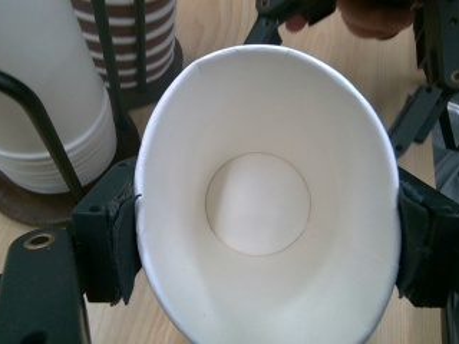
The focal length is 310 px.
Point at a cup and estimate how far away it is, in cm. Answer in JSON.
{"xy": [268, 194], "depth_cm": 12.1}
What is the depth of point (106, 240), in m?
0.069
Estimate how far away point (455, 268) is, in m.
0.067
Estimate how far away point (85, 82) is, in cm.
15.7
